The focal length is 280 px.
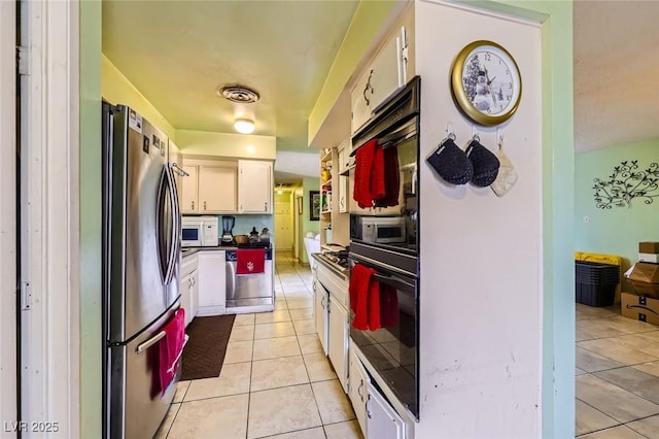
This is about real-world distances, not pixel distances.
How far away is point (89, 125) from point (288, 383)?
2027mm

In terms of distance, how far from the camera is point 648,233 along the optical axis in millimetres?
3846

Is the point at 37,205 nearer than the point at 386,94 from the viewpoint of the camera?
Yes

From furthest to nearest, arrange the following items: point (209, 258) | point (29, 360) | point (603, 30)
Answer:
point (209, 258)
point (603, 30)
point (29, 360)

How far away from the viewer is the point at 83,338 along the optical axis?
3.45 feet

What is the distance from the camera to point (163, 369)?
1555 millimetres

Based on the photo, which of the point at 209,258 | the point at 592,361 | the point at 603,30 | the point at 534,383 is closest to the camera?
the point at 534,383

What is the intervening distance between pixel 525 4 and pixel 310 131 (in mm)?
2188

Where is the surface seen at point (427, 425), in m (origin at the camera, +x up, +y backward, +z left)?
(-0.79, -1.08, -0.38)

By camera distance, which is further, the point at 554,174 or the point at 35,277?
the point at 554,174

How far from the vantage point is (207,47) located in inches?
75.9

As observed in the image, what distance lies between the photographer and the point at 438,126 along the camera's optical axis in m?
1.12

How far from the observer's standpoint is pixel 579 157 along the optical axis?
4707 millimetres

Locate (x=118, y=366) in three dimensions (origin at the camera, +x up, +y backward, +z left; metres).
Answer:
(-0.66, -1.27, 0.94)

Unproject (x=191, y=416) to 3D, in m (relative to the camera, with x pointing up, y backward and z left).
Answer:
(-1.26, -1.80, 0.88)

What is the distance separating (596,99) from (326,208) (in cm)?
292

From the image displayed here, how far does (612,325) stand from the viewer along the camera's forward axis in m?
3.38

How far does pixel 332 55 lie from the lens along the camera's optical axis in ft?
6.57

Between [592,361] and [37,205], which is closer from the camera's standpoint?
[37,205]

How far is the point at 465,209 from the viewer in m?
1.15

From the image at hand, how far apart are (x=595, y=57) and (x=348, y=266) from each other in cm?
231

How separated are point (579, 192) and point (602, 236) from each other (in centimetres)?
77

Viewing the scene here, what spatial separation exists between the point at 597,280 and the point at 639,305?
0.57 m
